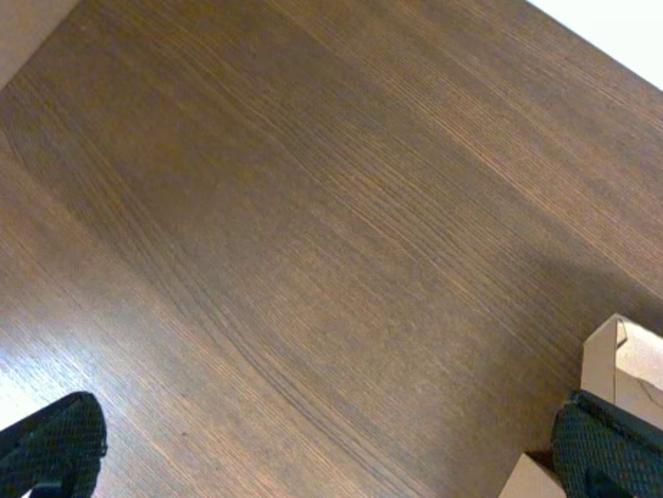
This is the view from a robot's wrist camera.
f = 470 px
Please compute the straight-line distance between the spot at pixel 239,95 and the spot at pixel 616,36. Report lengths in millimetres. Leave out the unit. Answer: 341
Please compute the straight-line distance between the spot at pixel 229,97 and the spot at pixel 99,16. Report lengths in millimetres. Leave out the unit. Answer: 169
Please compute the straight-line distance between the spot at pixel 130,105 and the spot at pixel 97,222. Report lengths in millimetres. Leave out the unit. Answer: 119
Which is more close to camera, the spot at pixel 616,36 or the spot at pixel 99,16? Answer: spot at pixel 616,36
Distance of the spot at pixel 92,23 from camera < 900 mm? Answer: Yep
Quick one: depth of the spot at pixel 97,222? Report lengths in millimetres. Leave out the unit. Answer: 445
How far into the scene is the spot at pixel 239,95, counting from the camera? Report lengths in millimetres. Leave out the unit. Answer: 447
How far away does the spot at pixel 130,105 sit from the point where this was shot? Report lengths in millimetres. Leave out the unit. Answer: 458
